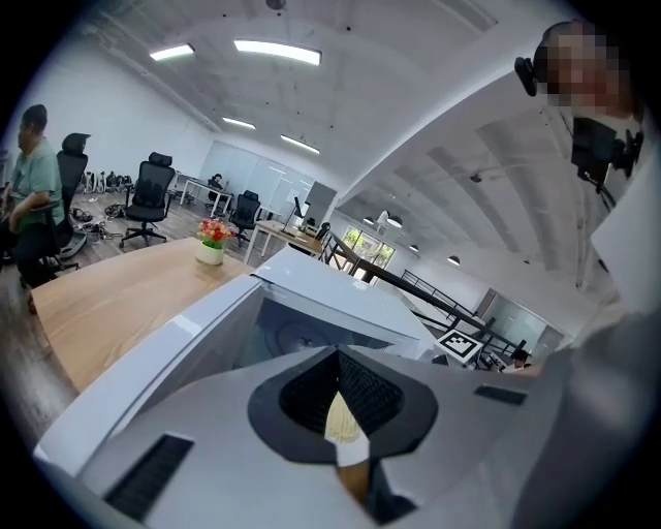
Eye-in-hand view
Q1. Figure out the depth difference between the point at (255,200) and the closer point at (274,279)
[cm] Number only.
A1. 274.5

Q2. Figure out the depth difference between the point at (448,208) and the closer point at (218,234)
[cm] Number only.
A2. 317.2

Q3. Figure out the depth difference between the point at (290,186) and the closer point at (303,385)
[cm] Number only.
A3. 462.7

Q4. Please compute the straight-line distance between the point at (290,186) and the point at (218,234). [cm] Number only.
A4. 492.6

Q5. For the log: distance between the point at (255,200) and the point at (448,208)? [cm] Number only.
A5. 502.3

